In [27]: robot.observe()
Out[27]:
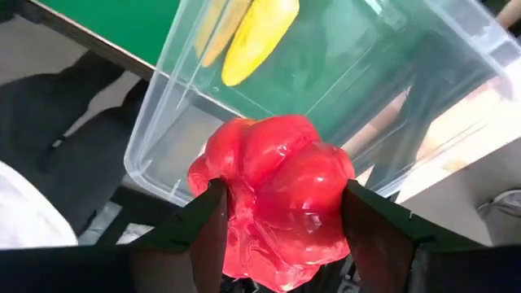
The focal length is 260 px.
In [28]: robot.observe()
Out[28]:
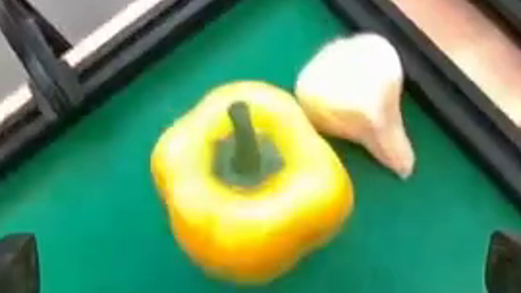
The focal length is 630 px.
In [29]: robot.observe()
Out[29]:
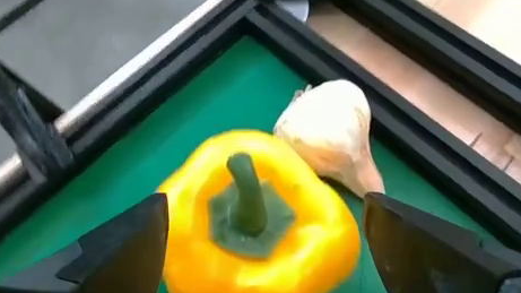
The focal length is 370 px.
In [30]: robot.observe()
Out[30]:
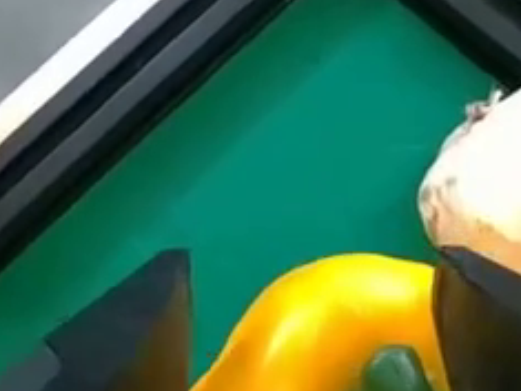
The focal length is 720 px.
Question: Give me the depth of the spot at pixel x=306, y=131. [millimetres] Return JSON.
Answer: {"estimate_mm": 199}

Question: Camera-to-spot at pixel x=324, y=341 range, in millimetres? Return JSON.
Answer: {"estimate_mm": 110}

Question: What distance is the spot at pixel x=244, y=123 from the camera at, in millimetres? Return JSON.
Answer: {"estimate_mm": 203}

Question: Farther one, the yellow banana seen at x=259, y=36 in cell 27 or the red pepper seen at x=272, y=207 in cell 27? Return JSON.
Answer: {"estimate": "yellow banana"}

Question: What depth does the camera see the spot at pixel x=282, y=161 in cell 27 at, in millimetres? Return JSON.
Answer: {"estimate_mm": 106}

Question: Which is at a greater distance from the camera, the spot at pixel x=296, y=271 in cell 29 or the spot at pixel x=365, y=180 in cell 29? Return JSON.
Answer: {"estimate": "spot at pixel x=365, y=180 in cell 29"}

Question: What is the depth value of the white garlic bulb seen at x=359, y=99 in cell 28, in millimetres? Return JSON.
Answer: {"estimate_mm": 276}

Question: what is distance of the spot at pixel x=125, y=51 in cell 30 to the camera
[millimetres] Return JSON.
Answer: {"estimate_mm": 194}

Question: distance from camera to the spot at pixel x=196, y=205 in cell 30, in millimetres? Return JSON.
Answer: {"estimate_mm": 199}

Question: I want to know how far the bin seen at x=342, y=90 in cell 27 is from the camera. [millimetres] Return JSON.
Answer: {"estimate_mm": 309}

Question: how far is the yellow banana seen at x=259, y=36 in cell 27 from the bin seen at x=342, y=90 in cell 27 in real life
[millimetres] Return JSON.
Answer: {"estimate_mm": 115}

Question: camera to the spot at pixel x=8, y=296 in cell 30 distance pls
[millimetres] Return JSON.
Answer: {"estimate_mm": 200}

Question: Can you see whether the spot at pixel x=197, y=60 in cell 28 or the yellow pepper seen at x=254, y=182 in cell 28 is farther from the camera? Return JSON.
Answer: {"estimate": "spot at pixel x=197, y=60 in cell 28"}

